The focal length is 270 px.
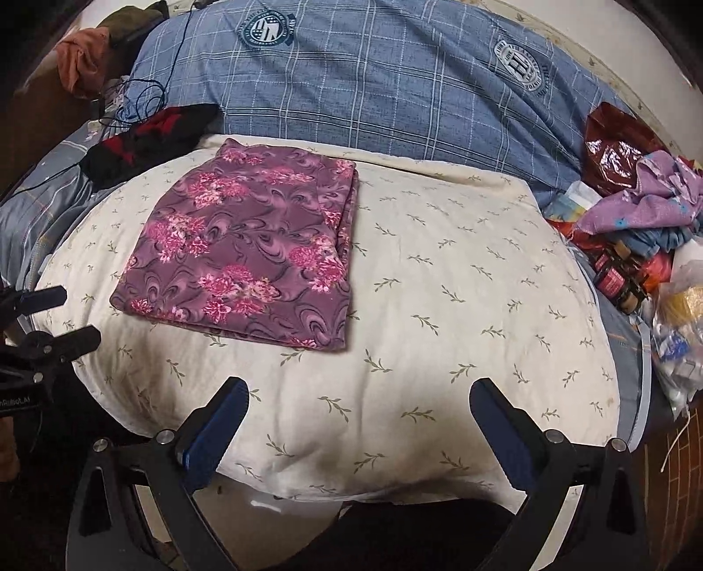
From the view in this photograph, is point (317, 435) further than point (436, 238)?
No

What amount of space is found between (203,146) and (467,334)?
23.95 inches

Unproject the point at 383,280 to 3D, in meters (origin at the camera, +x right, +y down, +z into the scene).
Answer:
(0.027, -0.015, 0.248)

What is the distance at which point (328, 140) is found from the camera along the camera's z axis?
18.57 inches

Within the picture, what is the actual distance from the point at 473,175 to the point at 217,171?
43.8 centimetres

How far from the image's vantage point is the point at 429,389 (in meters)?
0.199

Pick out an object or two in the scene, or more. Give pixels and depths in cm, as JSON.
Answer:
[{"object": "cloth", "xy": [246, 251], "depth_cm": 22.8}, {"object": "blue plaid quilt", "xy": [396, 84], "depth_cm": 38.9}]

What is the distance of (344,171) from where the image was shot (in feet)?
1.033

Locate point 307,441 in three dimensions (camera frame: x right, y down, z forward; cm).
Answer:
(-3.5, 10.9, 18.2)

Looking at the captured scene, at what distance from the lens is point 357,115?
0.434 m

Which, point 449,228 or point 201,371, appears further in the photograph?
point 449,228

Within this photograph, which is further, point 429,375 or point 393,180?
point 393,180

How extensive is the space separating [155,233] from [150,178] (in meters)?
0.249

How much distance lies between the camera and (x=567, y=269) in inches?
11.75

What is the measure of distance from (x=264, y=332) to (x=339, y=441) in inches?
4.01

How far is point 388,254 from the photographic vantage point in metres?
0.268

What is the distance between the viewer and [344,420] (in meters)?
0.188

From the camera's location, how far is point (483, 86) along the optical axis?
14.24 inches
